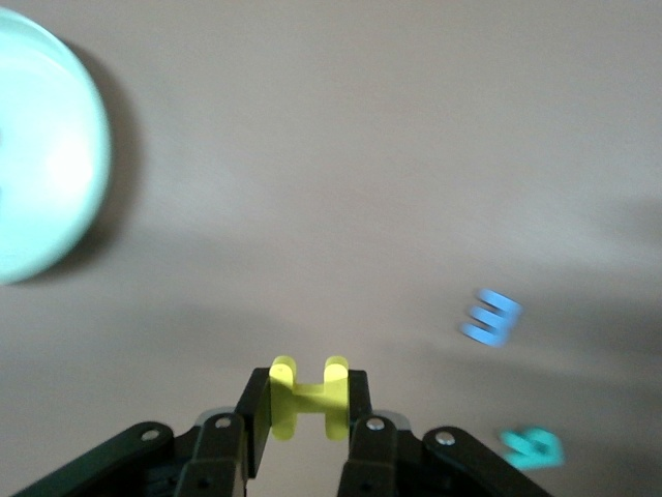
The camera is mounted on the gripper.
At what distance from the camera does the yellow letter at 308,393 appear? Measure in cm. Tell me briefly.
The yellow letter at 308,393 is at a depth of 14.3 centimetres.
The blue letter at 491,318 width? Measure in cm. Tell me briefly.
The span of the blue letter at 491,318 from edge to edge is 3.3 centimetres.
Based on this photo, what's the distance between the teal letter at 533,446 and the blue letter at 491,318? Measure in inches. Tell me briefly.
Straight-line distance, the teal letter at 533,446 to the blue letter at 491,318: 3.8 inches.
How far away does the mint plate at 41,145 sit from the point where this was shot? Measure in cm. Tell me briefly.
The estimated depth of the mint plate at 41,145 from the camera is 30.5 centimetres.
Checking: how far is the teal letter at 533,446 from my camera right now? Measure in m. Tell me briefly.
The camera is separated from the teal letter at 533,446 by 0.282 metres.
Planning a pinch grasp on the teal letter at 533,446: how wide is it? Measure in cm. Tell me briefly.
The span of the teal letter at 533,446 from edge to edge is 3.7 centimetres.
